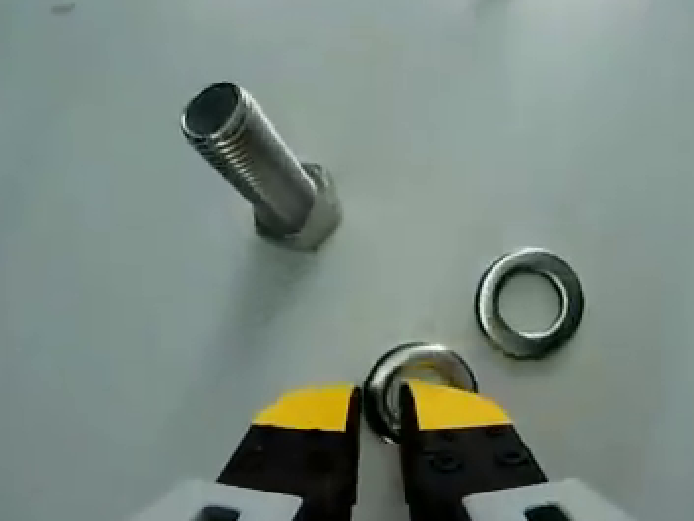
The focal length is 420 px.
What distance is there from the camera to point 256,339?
0.145 meters

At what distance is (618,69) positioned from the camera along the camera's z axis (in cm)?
13.8

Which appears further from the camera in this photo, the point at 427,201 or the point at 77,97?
the point at 77,97

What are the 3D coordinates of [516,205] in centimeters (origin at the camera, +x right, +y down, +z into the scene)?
(5.9, -1.8, 13.6)

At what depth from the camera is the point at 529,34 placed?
0.152 m

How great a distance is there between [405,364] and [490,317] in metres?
0.031

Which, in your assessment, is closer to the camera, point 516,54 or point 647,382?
point 647,382

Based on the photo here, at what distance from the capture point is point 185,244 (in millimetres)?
163

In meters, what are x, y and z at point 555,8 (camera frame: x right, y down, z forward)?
(0.098, -0.116, 0.152)

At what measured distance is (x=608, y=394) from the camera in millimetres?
112

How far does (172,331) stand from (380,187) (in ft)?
0.325

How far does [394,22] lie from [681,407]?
0.201 meters

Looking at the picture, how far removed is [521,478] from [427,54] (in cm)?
16.1

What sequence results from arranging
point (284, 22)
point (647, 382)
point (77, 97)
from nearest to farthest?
1. point (647, 382)
2. point (284, 22)
3. point (77, 97)

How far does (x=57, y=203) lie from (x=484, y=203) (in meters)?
0.219

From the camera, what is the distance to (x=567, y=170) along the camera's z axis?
0.134 meters

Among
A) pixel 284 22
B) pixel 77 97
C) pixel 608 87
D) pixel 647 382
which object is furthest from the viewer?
pixel 77 97

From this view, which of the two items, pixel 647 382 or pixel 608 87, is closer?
pixel 647 382

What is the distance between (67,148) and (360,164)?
18.4 cm

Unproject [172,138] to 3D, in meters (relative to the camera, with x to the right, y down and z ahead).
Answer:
(-0.085, -0.056, 0.181)

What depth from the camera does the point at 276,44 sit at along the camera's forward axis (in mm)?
182

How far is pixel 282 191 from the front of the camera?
122mm

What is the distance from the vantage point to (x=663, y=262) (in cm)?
11.7
